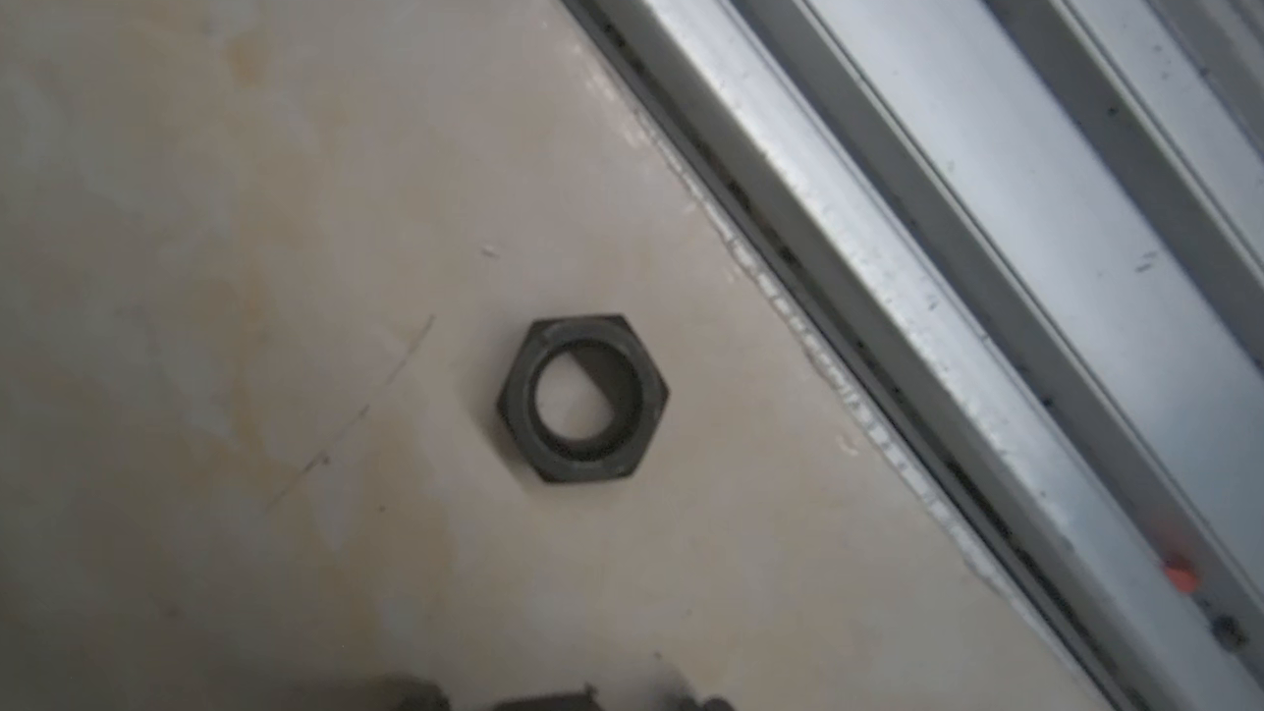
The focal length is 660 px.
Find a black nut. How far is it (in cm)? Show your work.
Pixel: (597, 338)
Opposite edges: (499, 402), (668, 394)
Size in the image = √((668 − 499)² + (402 − 394)²) = 169 px
Actual size ≈ 2.1 cm
Depth = focal length × actual size ÷ size in the image = 660 × 2.1 ÷ 169 = 8.2 cm
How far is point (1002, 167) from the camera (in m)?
0.095
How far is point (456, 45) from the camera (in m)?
0.093
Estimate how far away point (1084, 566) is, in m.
0.097
